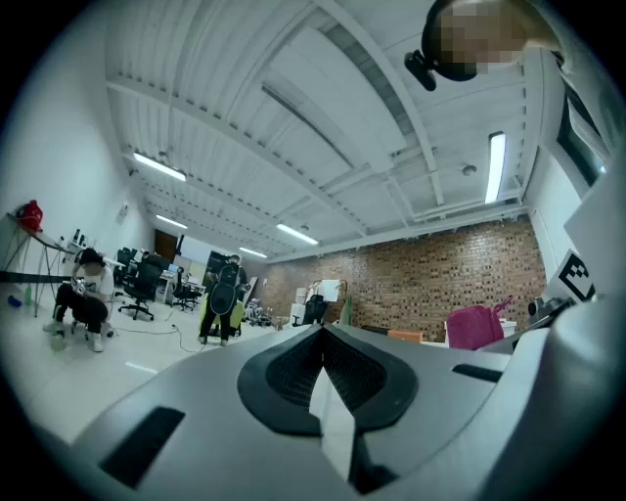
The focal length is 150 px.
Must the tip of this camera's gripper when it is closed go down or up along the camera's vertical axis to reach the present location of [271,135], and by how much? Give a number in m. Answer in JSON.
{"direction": "up", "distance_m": 1.635}

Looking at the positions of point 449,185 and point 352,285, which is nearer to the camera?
point 449,185

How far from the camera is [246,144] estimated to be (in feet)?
5.554

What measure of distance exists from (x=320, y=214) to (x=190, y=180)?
3.078 metres

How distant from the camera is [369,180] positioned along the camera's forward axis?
88.21 inches

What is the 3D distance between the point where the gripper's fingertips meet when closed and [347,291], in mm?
3550

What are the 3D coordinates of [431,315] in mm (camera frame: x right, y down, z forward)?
(1943, 1132, 2044)

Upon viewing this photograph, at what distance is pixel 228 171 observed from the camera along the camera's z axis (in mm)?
2366

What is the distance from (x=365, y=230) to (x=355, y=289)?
57.71 inches

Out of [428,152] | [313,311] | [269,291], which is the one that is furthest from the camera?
[269,291]

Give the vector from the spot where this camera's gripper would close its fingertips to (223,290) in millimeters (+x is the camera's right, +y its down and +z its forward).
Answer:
(-1524, 593, 1968)

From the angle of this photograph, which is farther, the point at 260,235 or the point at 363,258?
the point at 260,235

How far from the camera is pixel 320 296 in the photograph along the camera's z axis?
9.745ft

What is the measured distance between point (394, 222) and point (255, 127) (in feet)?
10.741

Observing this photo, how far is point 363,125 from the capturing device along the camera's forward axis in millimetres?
1179

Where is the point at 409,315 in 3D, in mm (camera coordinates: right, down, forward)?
(1660, 1206, 2323)

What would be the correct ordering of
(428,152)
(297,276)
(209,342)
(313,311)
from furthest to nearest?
(297,276), (313,311), (209,342), (428,152)

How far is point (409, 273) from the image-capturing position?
259.7 centimetres

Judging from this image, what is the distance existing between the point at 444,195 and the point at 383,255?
67.79 inches

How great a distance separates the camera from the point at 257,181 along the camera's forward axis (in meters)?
2.598

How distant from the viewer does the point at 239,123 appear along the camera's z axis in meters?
1.496

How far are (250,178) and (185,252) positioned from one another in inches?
255.15

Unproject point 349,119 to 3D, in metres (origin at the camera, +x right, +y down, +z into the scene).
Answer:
(0.304, -1.270, 1.150)

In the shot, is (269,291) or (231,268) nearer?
(231,268)

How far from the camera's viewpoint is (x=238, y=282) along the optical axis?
7.488 ft

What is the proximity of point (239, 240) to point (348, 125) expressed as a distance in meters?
6.116

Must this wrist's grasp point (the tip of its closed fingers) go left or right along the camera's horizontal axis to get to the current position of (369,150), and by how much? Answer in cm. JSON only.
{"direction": "right", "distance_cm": 56.1}
